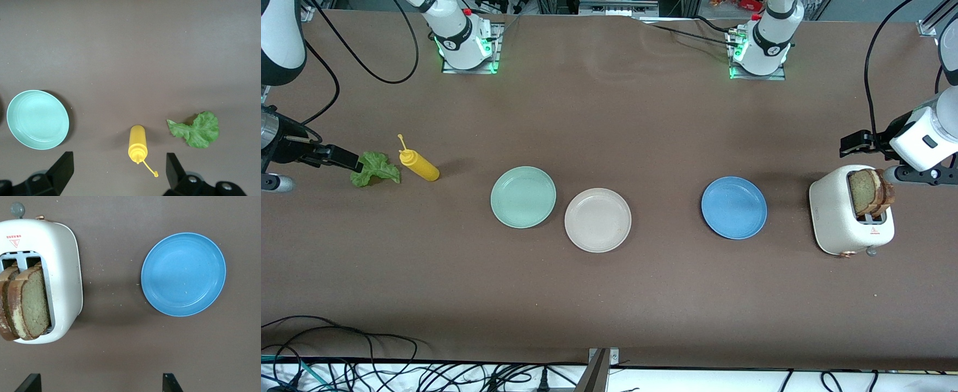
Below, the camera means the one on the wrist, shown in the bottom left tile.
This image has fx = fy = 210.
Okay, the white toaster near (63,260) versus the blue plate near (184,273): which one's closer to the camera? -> The white toaster.
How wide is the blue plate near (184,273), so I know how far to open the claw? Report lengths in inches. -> 7.9 in.
